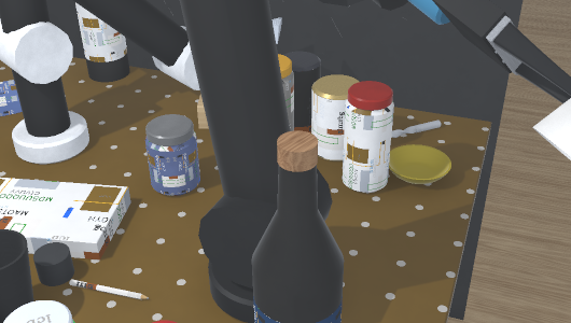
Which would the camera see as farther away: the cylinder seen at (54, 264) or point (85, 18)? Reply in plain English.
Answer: Between the cylinder seen at (54, 264) and point (85, 18), the greater distance from the camera belongs to point (85, 18).
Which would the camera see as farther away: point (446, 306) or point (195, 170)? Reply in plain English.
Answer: Between point (446, 306) and point (195, 170), the greater distance from the camera belongs to point (195, 170).
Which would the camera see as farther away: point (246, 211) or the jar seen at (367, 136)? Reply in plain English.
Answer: Between point (246, 211) and the jar seen at (367, 136), the greater distance from the camera belongs to the jar seen at (367, 136).
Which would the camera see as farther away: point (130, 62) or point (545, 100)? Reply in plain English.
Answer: Between point (130, 62) and point (545, 100), the greater distance from the camera belongs to point (545, 100).
